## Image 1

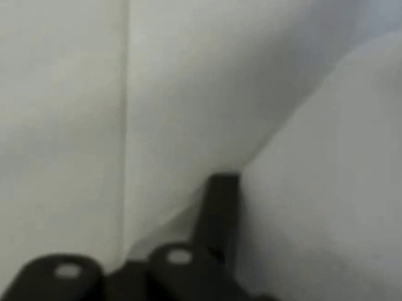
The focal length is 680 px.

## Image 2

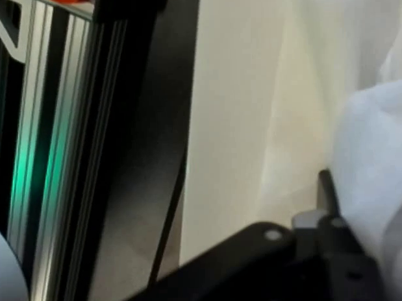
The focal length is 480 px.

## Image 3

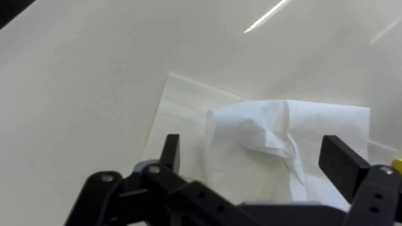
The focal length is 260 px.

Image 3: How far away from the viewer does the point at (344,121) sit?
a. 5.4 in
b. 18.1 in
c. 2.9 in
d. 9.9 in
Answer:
d
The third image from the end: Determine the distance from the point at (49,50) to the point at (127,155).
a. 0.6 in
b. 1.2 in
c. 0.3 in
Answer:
b
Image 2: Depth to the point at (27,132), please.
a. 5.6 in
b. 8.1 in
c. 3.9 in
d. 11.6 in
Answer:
d
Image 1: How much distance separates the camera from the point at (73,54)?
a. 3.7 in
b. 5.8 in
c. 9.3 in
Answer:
b
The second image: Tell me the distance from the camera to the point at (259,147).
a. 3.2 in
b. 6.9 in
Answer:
b
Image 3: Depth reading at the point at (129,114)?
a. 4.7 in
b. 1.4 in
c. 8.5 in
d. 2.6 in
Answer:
c
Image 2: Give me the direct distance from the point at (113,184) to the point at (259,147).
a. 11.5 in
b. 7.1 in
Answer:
b
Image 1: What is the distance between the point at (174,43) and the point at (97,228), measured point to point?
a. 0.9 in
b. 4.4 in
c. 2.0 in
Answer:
c
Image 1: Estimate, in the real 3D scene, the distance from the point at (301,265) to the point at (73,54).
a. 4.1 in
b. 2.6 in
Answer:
b
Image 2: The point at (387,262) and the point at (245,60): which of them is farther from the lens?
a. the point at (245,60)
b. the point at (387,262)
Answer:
a
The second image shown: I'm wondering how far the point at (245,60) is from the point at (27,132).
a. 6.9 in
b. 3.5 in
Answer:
a
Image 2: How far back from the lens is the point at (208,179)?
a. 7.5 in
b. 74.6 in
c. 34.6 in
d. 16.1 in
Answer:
a
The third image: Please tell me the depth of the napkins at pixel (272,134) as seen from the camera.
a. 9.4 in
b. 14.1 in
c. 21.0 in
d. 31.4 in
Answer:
a
